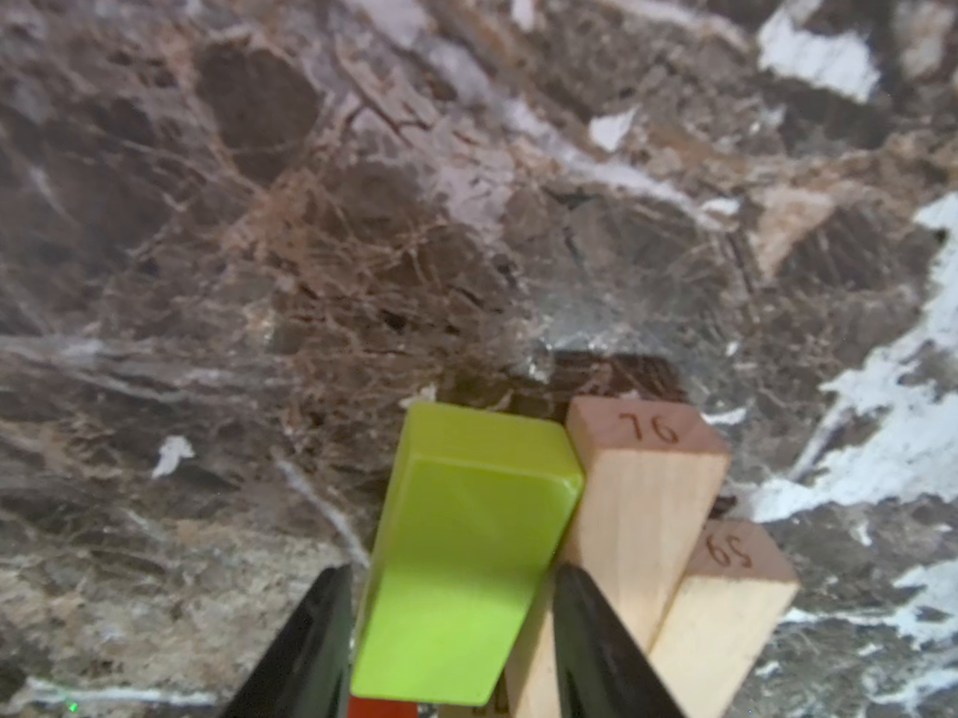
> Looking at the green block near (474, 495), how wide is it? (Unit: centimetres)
3.0 centimetres
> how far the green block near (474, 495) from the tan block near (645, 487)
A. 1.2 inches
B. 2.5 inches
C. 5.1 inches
A.
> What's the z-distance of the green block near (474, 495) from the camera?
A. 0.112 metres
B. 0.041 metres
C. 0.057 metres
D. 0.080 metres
D.
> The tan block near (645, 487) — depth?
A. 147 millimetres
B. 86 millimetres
B.
